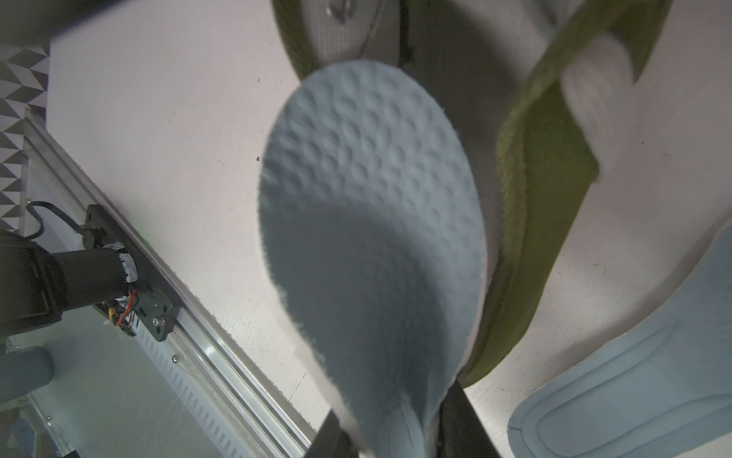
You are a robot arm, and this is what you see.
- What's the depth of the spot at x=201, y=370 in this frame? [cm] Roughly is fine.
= 31
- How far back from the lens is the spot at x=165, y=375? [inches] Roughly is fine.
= 13
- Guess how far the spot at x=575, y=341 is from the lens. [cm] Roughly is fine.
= 15
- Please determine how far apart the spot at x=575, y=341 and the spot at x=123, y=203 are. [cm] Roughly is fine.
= 49
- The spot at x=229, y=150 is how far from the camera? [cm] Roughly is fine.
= 25
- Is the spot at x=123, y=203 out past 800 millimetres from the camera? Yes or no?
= No.
